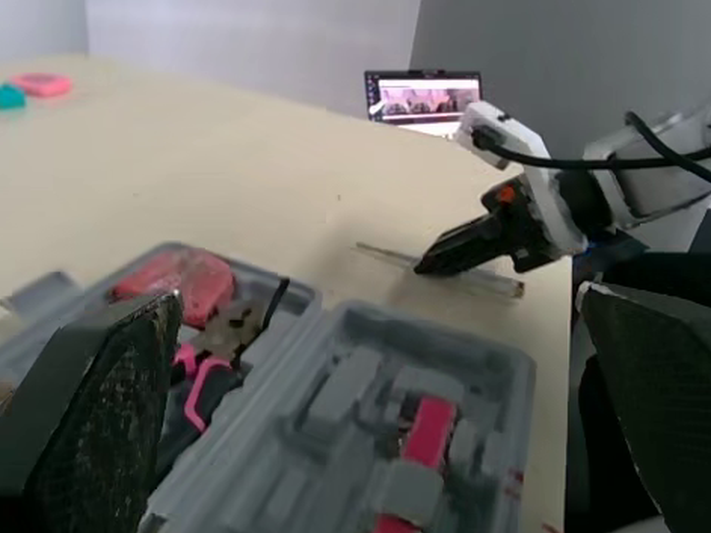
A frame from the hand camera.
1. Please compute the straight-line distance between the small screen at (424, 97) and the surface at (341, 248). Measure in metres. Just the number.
0.765
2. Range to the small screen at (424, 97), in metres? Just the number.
1.125
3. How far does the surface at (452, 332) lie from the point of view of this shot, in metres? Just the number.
0.335
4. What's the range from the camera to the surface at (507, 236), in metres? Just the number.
0.396
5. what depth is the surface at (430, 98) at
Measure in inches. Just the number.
44.5
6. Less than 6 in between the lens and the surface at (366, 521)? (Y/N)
N.
